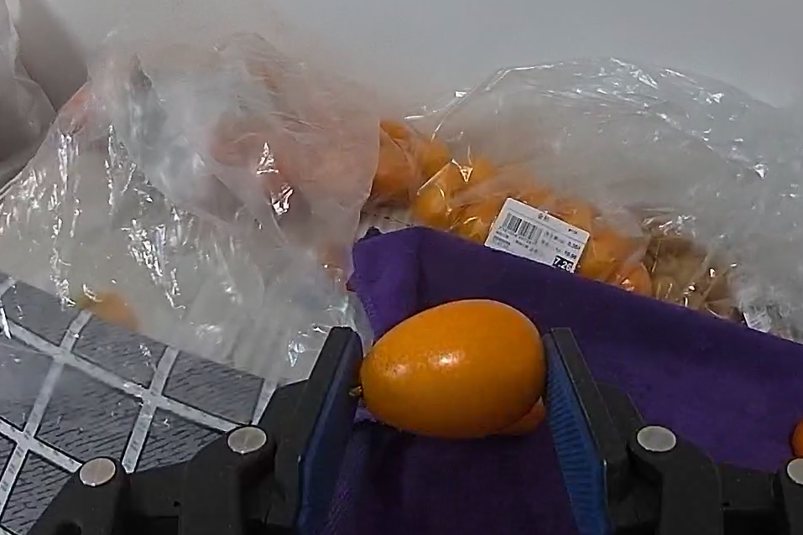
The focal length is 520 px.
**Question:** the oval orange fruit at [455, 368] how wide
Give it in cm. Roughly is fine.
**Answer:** 4 cm

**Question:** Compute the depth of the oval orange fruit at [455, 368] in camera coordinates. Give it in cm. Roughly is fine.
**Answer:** 10 cm

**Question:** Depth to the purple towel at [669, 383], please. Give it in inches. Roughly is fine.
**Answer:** 11 in

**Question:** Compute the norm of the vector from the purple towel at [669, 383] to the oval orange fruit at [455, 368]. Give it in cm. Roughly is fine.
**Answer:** 22 cm

